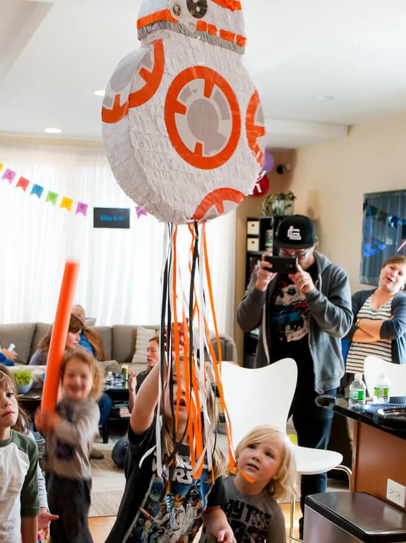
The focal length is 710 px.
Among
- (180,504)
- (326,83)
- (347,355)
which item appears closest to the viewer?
(180,504)

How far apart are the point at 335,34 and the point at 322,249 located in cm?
346

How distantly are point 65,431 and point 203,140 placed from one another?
1694 mm

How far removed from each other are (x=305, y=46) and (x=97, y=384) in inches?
88.8

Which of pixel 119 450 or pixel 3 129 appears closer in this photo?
pixel 119 450

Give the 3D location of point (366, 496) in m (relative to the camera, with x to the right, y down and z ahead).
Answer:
(0.54, 0.74, 2.30)

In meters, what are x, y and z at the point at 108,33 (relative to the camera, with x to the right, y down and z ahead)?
(-0.47, -1.19, 3.61)

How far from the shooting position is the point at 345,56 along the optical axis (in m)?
4.12

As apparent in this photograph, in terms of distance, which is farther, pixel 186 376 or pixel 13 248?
pixel 13 248

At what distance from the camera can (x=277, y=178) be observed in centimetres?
789

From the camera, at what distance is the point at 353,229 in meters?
6.36

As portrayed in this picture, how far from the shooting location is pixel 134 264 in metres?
7.52

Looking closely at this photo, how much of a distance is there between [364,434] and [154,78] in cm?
185

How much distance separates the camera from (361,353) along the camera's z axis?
3.88 metres

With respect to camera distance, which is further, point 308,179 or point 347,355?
point 308,179

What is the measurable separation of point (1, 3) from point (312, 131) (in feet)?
10.9

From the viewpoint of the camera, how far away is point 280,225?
9.51 ft

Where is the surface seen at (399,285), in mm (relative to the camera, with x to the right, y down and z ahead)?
(1068, 76, 3860)

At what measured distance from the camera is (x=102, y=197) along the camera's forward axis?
744 cm

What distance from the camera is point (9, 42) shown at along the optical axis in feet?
14.9

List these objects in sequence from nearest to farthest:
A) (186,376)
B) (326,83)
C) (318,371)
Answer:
(186,376)
(318,371)
(326,83)

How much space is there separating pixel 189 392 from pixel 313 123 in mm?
5641

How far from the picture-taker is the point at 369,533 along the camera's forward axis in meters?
1.97
